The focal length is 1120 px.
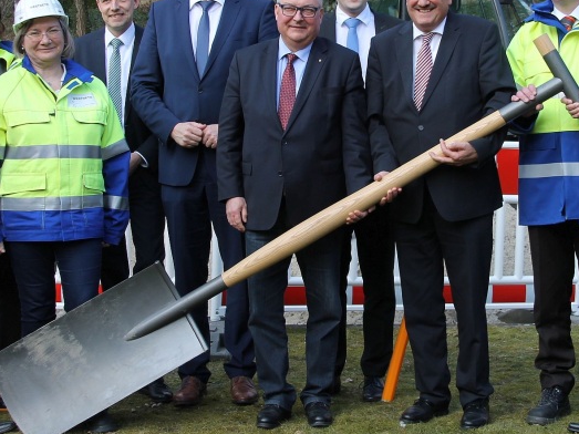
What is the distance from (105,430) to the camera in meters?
5.15

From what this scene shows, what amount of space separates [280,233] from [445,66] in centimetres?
109

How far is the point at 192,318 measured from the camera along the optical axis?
5227 mm

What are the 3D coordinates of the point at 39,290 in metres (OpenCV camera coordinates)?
(-1.15, 0.34, 5.26)

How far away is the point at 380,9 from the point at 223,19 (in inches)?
311

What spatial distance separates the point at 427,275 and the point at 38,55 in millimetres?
2036

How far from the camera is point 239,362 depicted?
18.8 ft

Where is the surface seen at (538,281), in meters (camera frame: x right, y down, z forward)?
(1.15, 0.30, 5.15)

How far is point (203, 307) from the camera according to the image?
5.85 meters

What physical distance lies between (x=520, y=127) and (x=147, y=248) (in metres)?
2.01

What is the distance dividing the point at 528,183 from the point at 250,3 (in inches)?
67.6

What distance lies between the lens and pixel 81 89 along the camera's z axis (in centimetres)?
521

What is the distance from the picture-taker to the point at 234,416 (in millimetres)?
5354

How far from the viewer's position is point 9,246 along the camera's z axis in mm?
5227

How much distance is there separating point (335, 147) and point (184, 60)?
968 mm

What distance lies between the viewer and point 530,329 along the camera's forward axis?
7201 millimetres

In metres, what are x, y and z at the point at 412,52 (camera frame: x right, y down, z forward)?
(0.56, -0.74, 5.03)

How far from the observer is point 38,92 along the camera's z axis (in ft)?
16.8
